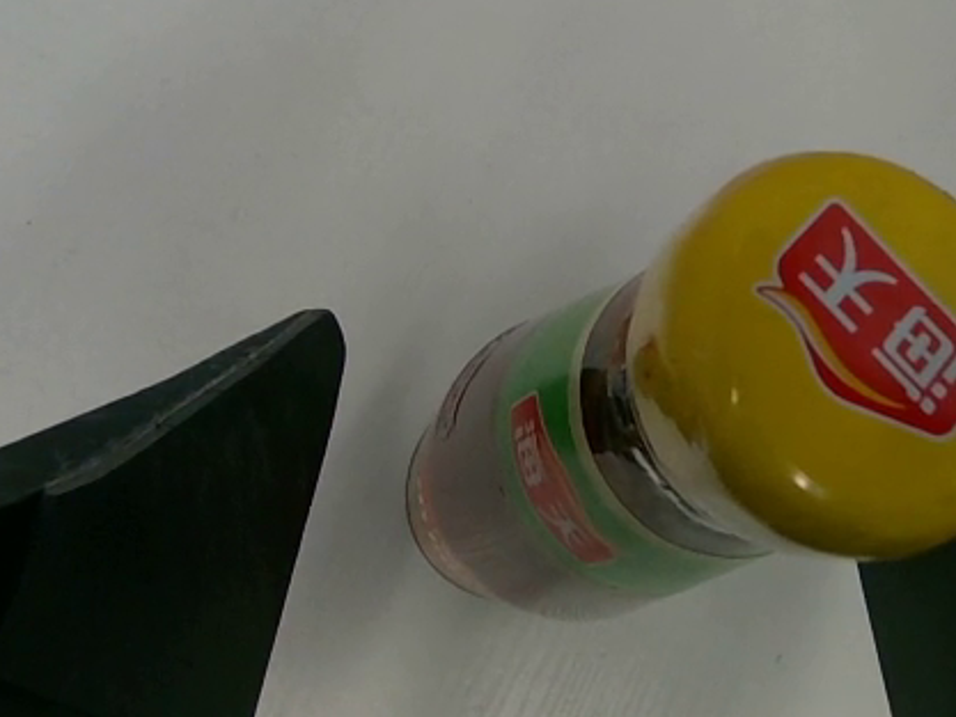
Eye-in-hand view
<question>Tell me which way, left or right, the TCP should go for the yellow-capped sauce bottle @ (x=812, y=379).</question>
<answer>The answer is right.</answer>
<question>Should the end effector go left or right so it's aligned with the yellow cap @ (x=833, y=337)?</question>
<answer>I'm going with right.</answer>
